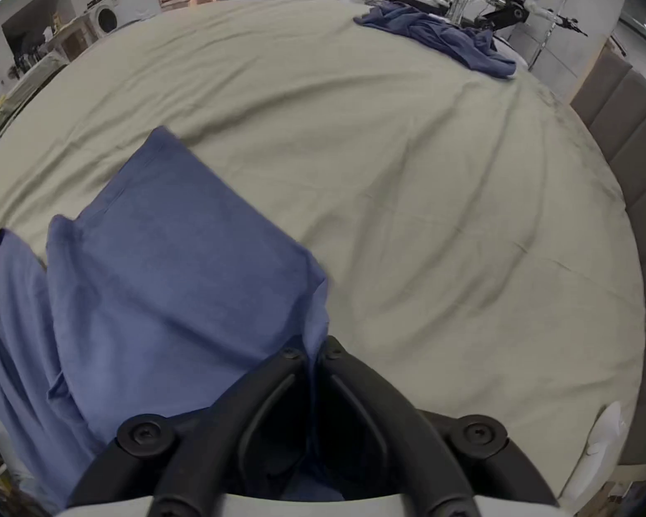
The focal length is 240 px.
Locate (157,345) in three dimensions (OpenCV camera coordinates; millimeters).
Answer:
(-90, 49, 103)

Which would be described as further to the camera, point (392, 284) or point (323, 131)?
point (323, 131)

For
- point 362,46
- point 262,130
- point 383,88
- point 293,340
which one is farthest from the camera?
point 362,46

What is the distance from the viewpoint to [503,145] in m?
0.20

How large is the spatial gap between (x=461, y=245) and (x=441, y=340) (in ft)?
0.22

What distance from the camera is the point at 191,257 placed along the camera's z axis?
123 mm

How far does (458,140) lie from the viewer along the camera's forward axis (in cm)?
18.5

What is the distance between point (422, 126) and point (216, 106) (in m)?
0.20

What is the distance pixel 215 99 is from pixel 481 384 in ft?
1.04

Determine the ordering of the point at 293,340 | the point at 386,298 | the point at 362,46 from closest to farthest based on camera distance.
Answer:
1. the point at 293,340
2. the point at 386,298
3. the point at 362,46

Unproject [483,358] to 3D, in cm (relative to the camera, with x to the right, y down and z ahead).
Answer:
(10.5, 6.7, 12.3)

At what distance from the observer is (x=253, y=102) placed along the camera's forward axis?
0.18 m

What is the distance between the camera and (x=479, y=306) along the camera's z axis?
0.13 meters

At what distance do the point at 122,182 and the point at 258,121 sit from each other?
12.4cm

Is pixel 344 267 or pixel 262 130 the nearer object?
pixel 344 267

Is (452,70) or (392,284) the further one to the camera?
(452,70)

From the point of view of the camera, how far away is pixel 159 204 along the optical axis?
13.1 cm

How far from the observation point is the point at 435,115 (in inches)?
7.68

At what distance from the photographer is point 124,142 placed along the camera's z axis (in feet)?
0.49

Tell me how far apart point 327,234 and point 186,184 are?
103 millimetres

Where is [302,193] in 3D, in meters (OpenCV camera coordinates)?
(-0.013, -0.042, 0.147)

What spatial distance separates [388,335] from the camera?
0.12 meters

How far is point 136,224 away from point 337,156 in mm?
150
